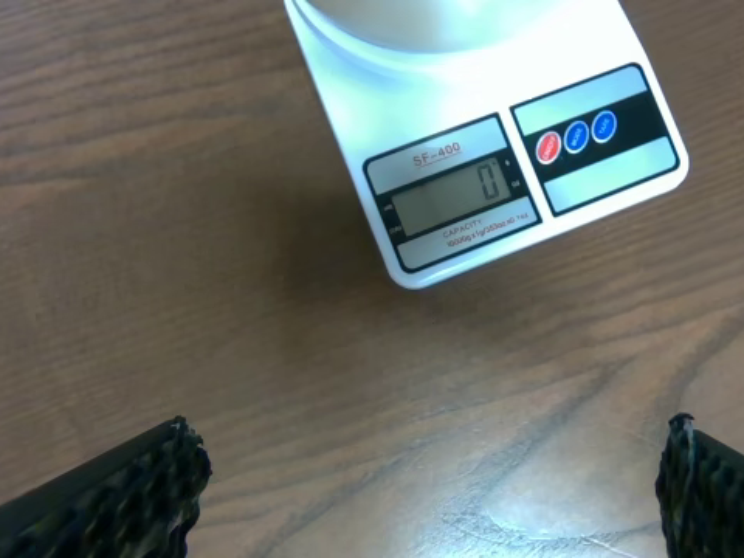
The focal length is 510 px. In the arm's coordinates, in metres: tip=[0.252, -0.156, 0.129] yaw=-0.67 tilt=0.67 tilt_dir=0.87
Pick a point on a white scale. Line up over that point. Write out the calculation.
White scale: pixel (510, 138)
Spot straight below the gripper: (425, 416)
Error right in the picture ≈ 0.038 m
Error up in the picture ≈ 0.124 m
Picture right, in the arm's axes = (cos(yaw), sin(yaw)) = (cos(-0.67), sin(-0.67)) = (0.784, -0.621)
Picture up, in the arm's axes = (-sin(yaw), cos(yaw)) = (0.621, 0.784)
Move = error right × picture right + error up × picture up = 0.038 × (0.784, -0.621) + 0.124 × (0.621, 0.784) = (0.107, 0.074) m
Target = tip + move = (0.252, -0.156) + (0.107, 0.074) = (0.359, -0.082) m
Distance to move = √(0.107² + 0.074²) = 0.130 m
Lined up to begin with (within 0.02 m)? 0.130 ≥ 0.02, so no
